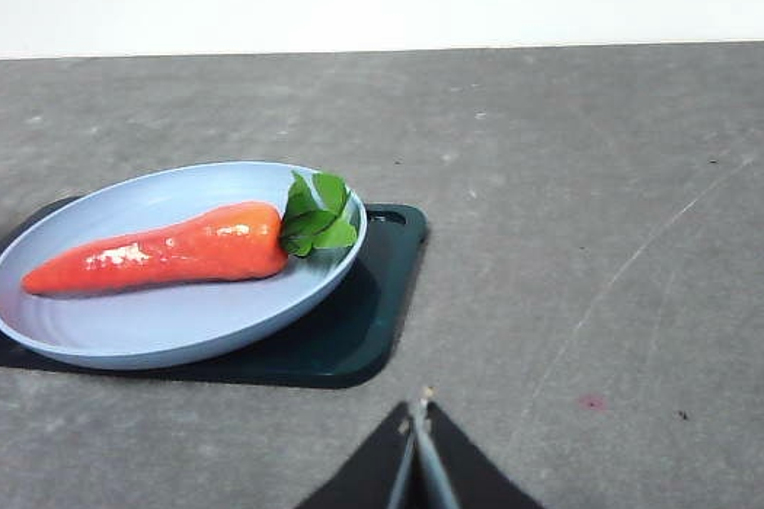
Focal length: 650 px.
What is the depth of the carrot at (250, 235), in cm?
34.3
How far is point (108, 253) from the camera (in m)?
0.343
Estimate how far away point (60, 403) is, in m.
0.307
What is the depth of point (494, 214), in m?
0.420
